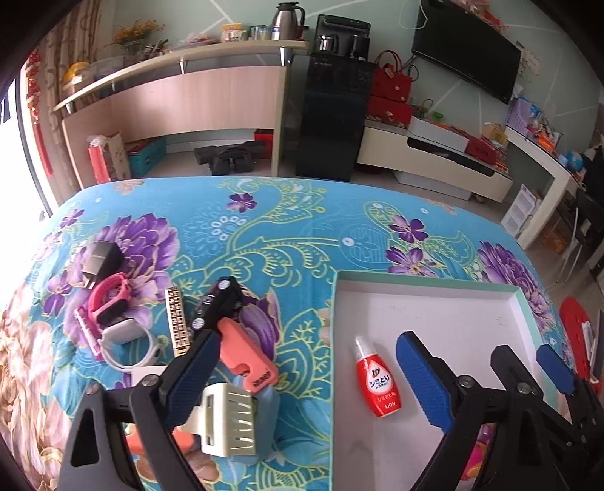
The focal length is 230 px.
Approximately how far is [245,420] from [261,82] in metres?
1.390

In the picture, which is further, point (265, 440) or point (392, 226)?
point (392, 226)

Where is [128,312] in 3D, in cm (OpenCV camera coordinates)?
(-19.0, 4.9, 19.1)

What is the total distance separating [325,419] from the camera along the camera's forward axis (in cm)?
15.7

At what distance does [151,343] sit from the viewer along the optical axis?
0.159 m

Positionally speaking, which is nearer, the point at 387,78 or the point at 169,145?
the point at 387,78

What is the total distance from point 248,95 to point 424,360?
4.606 feet

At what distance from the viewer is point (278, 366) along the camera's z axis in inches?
7.31

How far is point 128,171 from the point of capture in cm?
103.1

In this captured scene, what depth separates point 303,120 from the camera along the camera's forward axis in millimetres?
1008

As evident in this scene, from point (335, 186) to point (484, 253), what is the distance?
0.933 feet

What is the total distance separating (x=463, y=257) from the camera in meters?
0.299

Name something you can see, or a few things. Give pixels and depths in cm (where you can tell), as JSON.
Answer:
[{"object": "pink watch", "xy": [109, 298]}, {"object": "gold strip", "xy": [177, 321], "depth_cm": 18.1}, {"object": "small red bottle", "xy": [377, 385], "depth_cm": 15.9}, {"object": "white watch", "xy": [124, 332], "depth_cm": 15.6}, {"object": "black charger", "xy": [101, 260]}, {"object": "salmon clip", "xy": [245, 355], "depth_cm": 17.0}]

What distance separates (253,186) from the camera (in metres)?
0.341

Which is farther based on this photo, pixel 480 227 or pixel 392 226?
pixel 480 227

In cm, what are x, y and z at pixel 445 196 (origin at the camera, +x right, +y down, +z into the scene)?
(99.2, -49.5, 138.7)

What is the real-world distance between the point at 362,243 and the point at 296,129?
48.80 inches

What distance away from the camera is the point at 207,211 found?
29.6 cm
